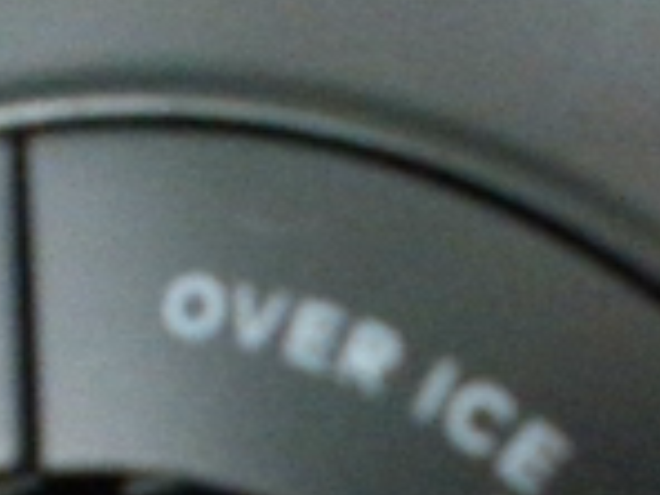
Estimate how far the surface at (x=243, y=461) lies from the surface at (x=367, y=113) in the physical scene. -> 1.3 centimeters
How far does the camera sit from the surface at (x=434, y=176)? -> 4.9 centimeters
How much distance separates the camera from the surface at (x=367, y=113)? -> 5.0 centimeters
